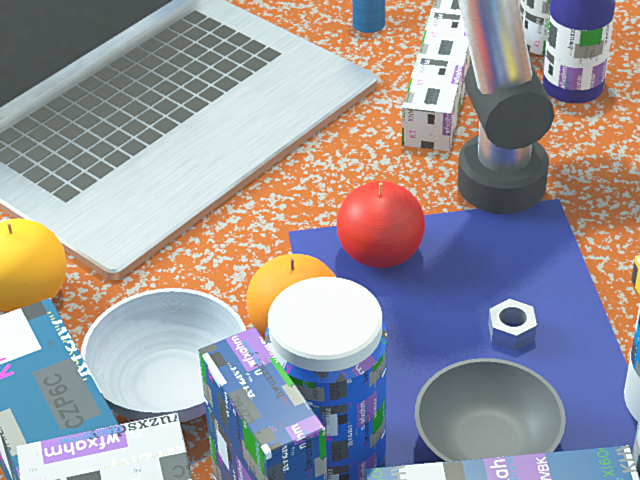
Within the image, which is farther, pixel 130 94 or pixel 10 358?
pixel 130 94

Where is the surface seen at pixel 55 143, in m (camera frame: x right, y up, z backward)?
(-0.226, 0.082, -1.229)

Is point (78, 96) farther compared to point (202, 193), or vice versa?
point (78, 96)

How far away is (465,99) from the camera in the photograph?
50.36 inches

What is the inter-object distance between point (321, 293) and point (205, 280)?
0.748ft

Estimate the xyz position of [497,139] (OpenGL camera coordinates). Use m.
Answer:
(0.137, 0.078, -1.111)

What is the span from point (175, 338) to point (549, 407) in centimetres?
27.9

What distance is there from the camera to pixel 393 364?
1.050 metres

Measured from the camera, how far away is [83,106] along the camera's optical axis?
1266mm

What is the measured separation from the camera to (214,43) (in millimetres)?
1329

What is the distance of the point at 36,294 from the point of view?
3.507 ft

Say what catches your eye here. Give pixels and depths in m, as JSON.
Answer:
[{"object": "box", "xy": [437, 80], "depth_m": 1.230}, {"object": "nut", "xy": [516, 316], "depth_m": 1.071}]

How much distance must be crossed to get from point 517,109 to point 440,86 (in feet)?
0.465

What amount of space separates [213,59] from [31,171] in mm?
210

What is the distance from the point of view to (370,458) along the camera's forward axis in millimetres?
953

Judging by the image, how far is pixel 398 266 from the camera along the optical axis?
1124 mm

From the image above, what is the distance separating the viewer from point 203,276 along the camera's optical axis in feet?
3.690

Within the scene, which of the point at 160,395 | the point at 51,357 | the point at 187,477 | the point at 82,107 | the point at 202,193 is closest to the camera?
the point at 187,477
